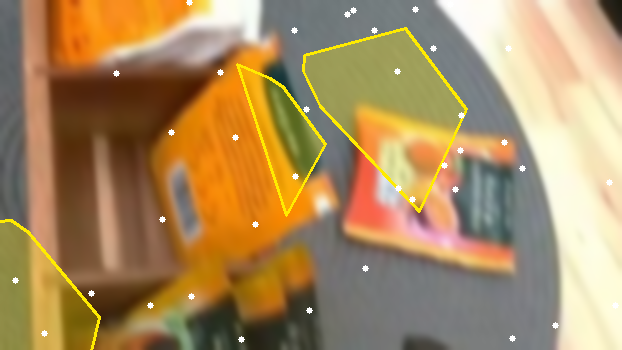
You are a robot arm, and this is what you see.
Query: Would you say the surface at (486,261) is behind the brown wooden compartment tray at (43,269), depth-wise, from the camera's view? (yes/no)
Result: yes
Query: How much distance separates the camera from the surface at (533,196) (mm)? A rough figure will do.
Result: ~318 millimetres
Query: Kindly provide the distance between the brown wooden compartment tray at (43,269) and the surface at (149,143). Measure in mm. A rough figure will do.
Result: ~89 millimetres
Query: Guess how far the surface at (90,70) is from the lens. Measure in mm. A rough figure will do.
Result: ~228 millimetres
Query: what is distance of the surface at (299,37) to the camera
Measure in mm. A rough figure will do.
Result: ~326 millimetres
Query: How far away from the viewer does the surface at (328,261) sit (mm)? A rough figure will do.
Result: ~271 millimetres
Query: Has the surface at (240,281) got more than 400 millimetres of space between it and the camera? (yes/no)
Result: no
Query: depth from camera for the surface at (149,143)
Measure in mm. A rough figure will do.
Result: ~266 millimetres
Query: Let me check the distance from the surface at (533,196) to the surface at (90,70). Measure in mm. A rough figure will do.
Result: ~205 millimetres
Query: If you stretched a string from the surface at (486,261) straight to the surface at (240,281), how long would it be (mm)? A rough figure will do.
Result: ~135 millimetres
